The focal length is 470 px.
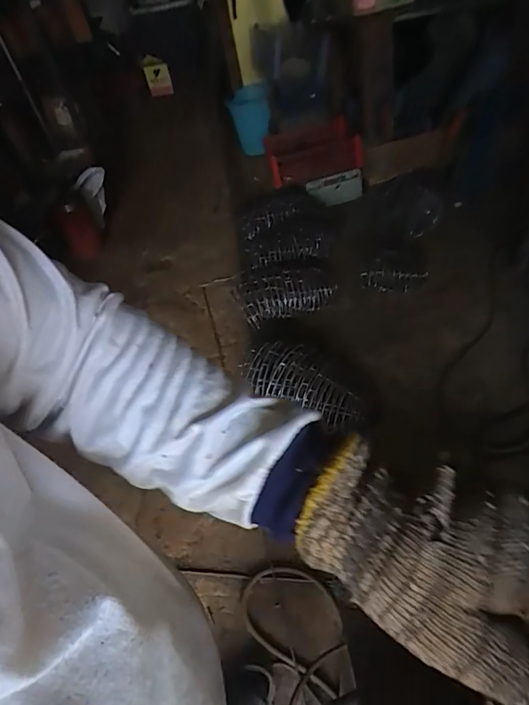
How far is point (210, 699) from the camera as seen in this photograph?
27.0 centimetres

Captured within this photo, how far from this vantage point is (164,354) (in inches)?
11.47

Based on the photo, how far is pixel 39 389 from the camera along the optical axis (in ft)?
0.891

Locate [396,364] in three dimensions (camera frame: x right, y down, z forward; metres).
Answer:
(0.495, 0.046, 1.766)

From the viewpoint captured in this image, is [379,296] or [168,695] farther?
[379,296]

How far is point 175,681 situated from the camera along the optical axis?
23.9 cm

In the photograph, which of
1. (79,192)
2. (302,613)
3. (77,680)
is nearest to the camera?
(77,680)

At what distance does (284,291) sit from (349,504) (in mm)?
1693

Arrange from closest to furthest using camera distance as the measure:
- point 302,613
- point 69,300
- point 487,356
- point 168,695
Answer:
point 168,695
point 69,300
point 302,613
point 487,356

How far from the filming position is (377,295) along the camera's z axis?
1962 mm

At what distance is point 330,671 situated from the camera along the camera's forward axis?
1040 mm

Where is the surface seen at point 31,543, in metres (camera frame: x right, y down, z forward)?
(-0.113, 0.093, 0.230)

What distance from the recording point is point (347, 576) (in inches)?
9.65

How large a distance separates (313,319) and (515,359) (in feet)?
2.524

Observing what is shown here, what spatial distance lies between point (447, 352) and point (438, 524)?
1724 millimetres

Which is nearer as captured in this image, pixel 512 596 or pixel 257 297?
pixel 512 596

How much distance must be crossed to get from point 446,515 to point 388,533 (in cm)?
2.9

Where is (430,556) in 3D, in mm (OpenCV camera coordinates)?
(78, 96, 221)

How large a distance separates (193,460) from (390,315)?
173.5 cm

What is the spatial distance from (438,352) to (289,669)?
1217 millimetres

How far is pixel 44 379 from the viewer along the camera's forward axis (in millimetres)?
270

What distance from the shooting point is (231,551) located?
1283mm

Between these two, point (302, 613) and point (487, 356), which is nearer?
point (302, 613)
